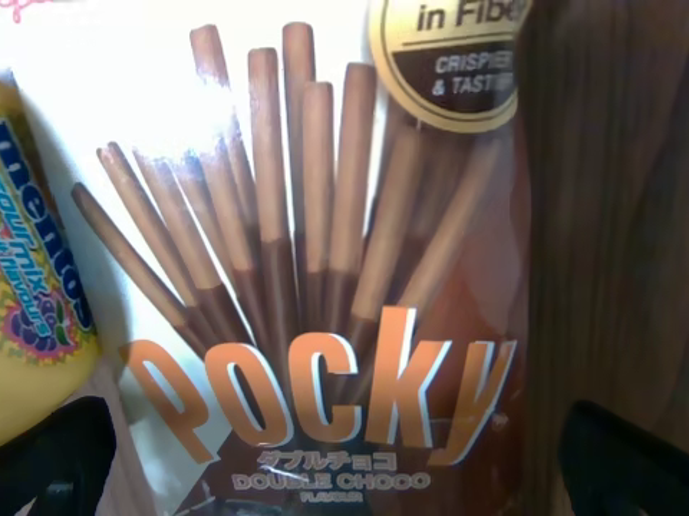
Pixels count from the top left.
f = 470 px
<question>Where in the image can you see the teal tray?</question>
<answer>not in the image</answer>
